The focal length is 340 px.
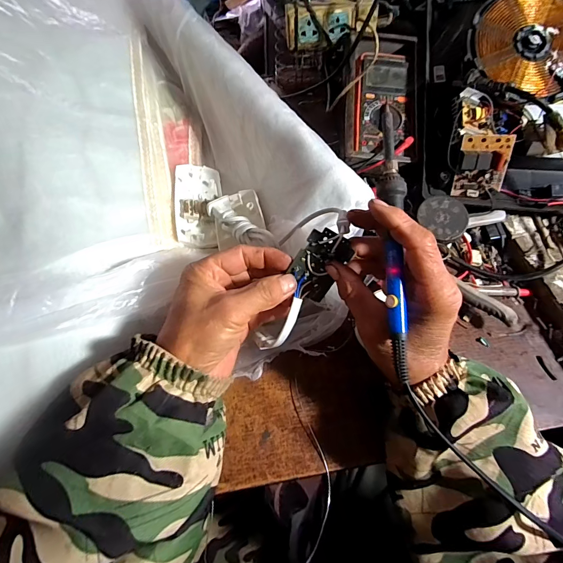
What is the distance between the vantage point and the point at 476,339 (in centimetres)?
37.2

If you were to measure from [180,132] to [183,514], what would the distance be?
1.299ft

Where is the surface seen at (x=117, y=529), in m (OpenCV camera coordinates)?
(-0.095, 0.142, 0.215)

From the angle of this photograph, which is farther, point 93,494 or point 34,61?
point 34,61

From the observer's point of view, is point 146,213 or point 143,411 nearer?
point 143,411

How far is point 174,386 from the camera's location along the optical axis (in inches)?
9.52

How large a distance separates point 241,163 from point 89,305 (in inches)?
8.59

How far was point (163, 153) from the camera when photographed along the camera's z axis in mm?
401

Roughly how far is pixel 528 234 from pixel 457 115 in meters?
0.171

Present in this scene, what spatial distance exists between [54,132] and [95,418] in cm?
28.3

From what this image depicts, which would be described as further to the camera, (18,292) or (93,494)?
(18,292)

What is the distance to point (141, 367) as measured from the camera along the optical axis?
0.792 feet

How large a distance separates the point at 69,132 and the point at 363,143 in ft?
1.142

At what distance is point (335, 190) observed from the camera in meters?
0.317

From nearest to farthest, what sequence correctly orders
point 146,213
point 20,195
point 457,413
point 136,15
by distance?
point 457,413
point 20,195
point 146,213
point 136,15

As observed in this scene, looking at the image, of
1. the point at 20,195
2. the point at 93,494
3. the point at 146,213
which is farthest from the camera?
the point at 146,213

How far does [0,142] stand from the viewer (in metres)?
0.311

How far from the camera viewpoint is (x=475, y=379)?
26.3cm

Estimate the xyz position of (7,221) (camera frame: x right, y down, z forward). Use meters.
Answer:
(-0.236, -0.053, 0.298)

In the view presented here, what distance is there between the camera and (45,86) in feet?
1.157

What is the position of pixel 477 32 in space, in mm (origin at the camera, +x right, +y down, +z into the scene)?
(260, -331, 415)

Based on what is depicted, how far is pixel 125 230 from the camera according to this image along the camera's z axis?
1.096 ft

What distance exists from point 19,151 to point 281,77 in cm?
43.4
